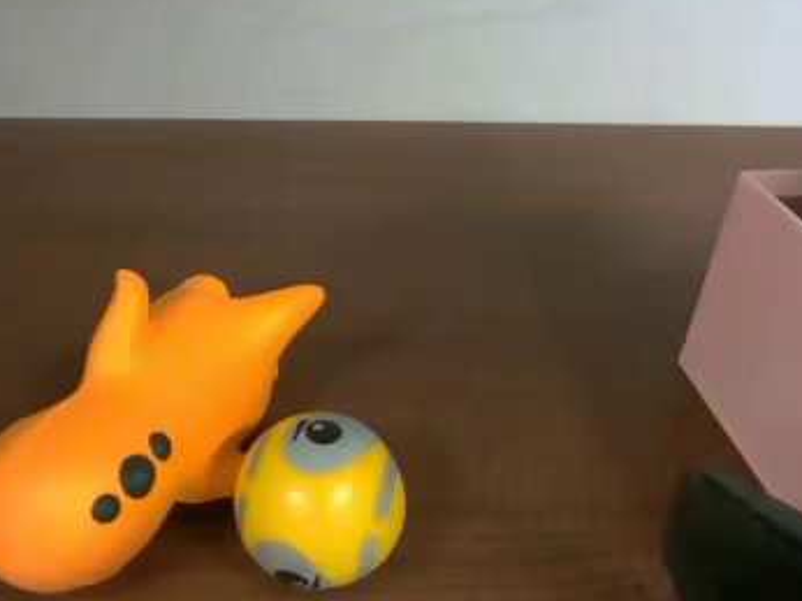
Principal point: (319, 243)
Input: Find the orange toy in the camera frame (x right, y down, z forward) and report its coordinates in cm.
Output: -6.4, 6.9, 24.9
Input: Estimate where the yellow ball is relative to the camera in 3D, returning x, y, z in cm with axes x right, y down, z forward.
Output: 0.0, 7.9, 23.4
